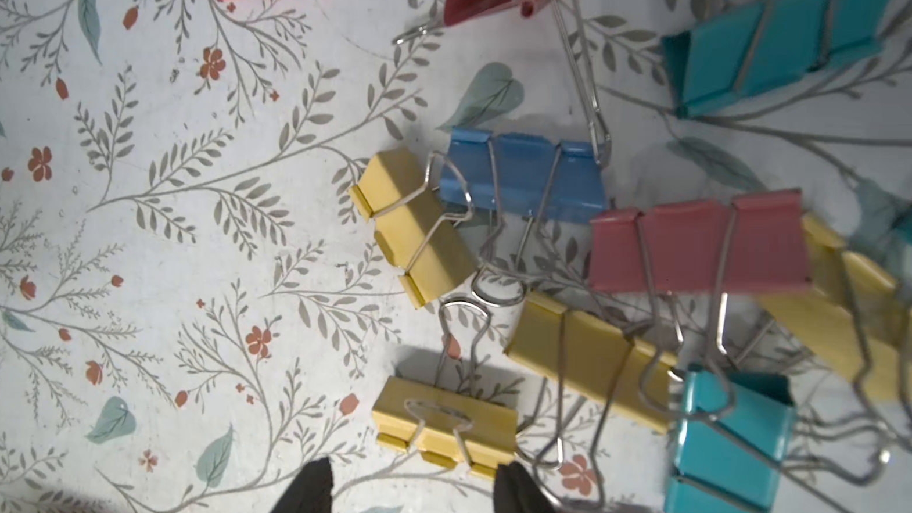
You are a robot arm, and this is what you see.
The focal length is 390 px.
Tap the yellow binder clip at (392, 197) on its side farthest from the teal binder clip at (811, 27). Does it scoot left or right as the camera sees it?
right
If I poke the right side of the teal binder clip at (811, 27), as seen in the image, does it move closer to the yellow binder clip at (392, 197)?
yes
